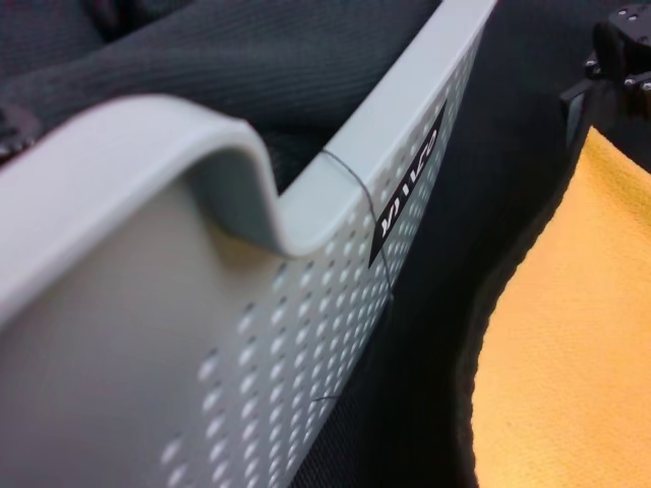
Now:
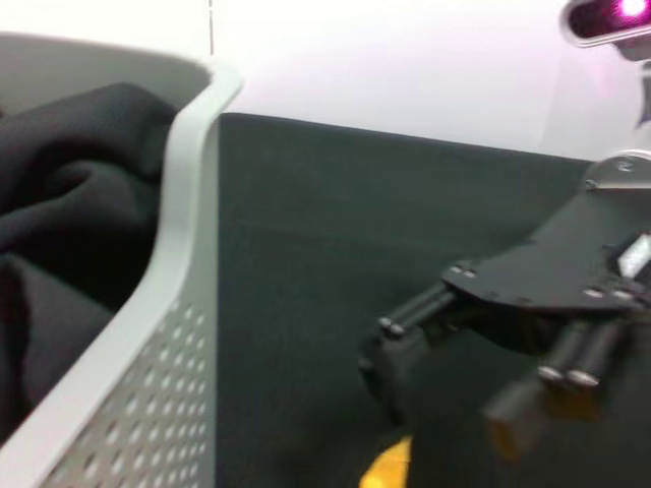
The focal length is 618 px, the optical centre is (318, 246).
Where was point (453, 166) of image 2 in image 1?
out of view
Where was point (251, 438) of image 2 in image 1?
[461, 118]
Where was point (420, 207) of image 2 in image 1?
out of view
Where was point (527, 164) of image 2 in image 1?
out of view
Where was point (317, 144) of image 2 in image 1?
out of view
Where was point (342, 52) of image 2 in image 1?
out of view
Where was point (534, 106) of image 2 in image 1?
out of view
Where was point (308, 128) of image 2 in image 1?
out of view
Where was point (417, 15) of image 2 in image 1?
out of view
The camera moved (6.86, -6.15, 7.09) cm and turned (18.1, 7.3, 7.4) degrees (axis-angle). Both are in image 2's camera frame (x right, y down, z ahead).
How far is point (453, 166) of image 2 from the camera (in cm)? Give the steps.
Same point in image 1: out of view, so can't triangulate
Depth by eye ≈ 62.3 cm
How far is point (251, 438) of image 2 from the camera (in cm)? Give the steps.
Same point in image 1: (461, 118)
Lens distortion: small
Corrected for the turn = (461, 118) rotated by (-18.1, -7.3, -7.4) degrees = (373, 304)
Shift in y = 304 − 438 = -134 px
Pixels from centre = 304 − 246 = 58 px
Depth = (focal length × move down − pixels from centre × move ahead) / shift = (618 × (-6.15) − 58 × 7.09) / (-134) = (-3800.7 − 411.22) / (-134) = -4211.92 / (-134) = 31.4 cm
